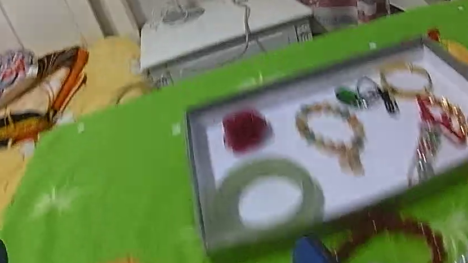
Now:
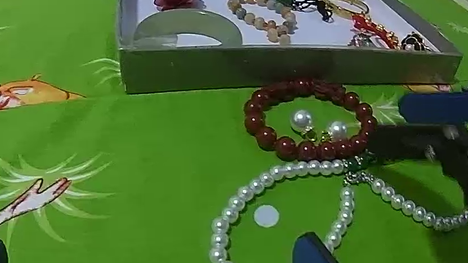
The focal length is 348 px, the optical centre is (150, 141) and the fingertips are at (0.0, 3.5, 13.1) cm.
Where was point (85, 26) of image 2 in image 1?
[162, 181]
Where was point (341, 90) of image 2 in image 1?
[411, 220]
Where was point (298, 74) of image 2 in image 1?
[369, 215]
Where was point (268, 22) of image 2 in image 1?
[337, 144]
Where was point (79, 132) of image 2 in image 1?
out of view
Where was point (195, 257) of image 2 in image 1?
out of view
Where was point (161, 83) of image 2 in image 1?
[245, 257]
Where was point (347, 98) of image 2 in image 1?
[418, 226]
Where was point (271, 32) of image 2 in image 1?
[341, 158]
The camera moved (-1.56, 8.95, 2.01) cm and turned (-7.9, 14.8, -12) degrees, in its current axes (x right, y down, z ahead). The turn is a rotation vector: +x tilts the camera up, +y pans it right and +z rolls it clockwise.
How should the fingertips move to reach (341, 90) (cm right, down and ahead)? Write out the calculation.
Match in image 1: (411, 220)
Lens distortion: too large to triangulate
Depth ≈ 20.1 cm
Right of the camera ≈ 12.4 cm
Down from the camera ≈ -3.3 cm
From the fingertips = (right, down, depth) − fingertips = (12.4, -3.3, 20.1) − (0.0, 3.5, 13.1) = (12.4, -6.8, 7.0) cm
Between the fingers? no
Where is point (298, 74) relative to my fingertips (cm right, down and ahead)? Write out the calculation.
Match in image 1: (369, 215)
Lens distortion: too large to triangulate
Depth ≈ 21.0 cm
Right of the camera ≈ 9.7 cm
Down from the camera ≈ -4.4 cm
From the fingertips = (right, down, depth) − fingertips = (9.7, -4.4, 21.0) − (0.0, 3.5, 13.1) = (9.7, -7.9, 7.9) cm
Between the fingers? no
